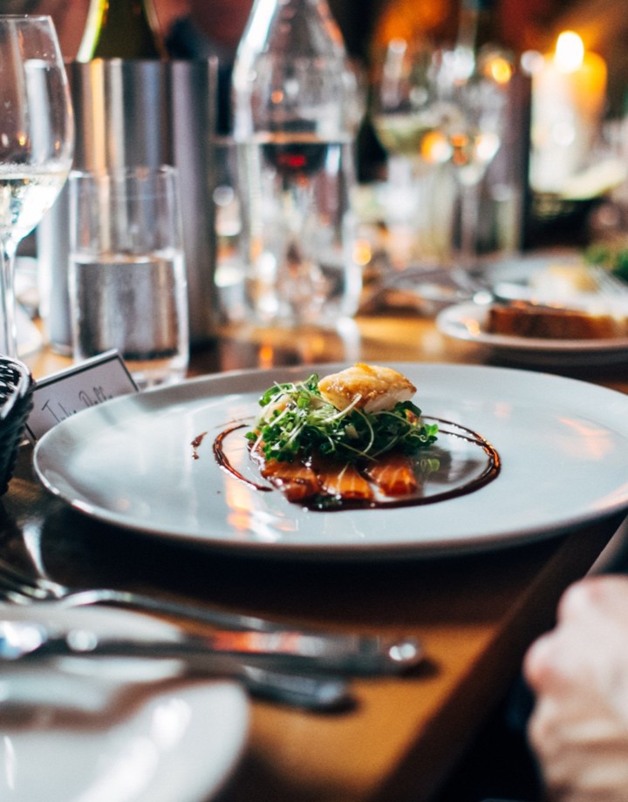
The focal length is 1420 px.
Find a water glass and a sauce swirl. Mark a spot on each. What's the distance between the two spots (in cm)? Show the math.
Water glass: pixel (129, 271), depth ~ 82.4 cm
Sauce swirl: pixel (389, 502), depth ~ 60.8 cm
Offset in the image plane ~ 18.3 cm
Depth offset = 82.4 - 60.8 = 21.6 cm
Straight-line distance = sqrt(offset in the image plane**2 + depth offset**2) = sqrt(18.3**2 + 21.6**2) = 28.3 cm
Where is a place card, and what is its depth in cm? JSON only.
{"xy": [78, 390], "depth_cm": 74.3}
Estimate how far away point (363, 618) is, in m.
0.551
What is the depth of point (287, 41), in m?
1.099
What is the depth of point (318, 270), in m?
1.056
